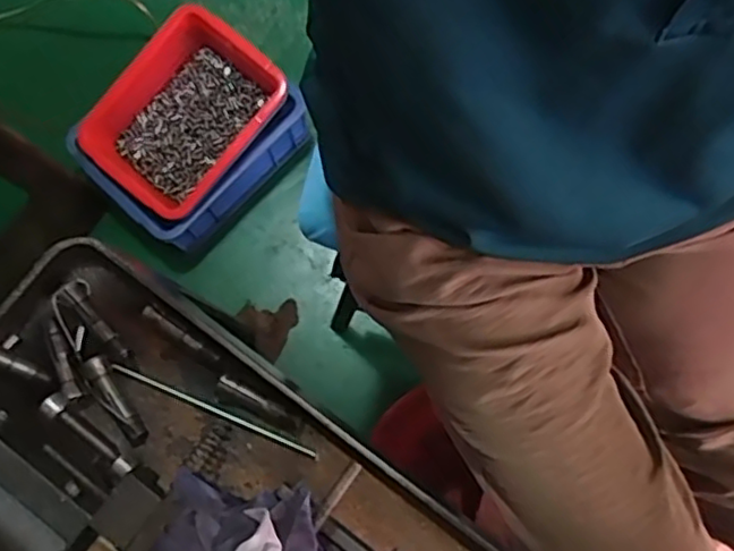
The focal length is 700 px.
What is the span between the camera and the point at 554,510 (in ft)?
1.441

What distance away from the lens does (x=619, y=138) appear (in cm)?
32.6

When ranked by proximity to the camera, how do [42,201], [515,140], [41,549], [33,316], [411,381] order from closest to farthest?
[515,140] → [41,549] → [33,316] → [42,201] → [411,381]

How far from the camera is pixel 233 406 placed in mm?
591

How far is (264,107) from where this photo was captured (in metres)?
1.177

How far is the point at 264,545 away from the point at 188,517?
0.149 feet

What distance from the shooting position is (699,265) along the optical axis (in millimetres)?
493

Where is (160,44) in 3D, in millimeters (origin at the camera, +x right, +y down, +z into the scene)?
(-351, -391, 1186)

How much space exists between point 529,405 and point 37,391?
40.0 cm

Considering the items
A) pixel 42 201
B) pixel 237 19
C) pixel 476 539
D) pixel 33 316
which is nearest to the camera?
pixel 476 539

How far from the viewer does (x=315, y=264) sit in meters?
1.325

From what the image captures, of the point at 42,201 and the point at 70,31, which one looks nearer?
the point at 42,201

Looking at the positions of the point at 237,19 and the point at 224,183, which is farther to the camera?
the point at 237,19

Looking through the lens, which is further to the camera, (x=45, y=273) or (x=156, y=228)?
(x=156, y=228)

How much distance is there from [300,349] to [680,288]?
2.841ft

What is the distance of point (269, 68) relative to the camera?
119.5 cm

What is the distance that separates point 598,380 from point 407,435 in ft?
1.519

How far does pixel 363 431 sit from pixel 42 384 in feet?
2.392

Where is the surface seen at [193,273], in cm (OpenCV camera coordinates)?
(-33.1, -0.3, 133.0)

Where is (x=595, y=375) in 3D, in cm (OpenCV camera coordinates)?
(14.9, 6.6, 45.8)

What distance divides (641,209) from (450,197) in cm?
10.3

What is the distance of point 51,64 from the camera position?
1.480 m

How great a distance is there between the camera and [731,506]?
0.616 meters
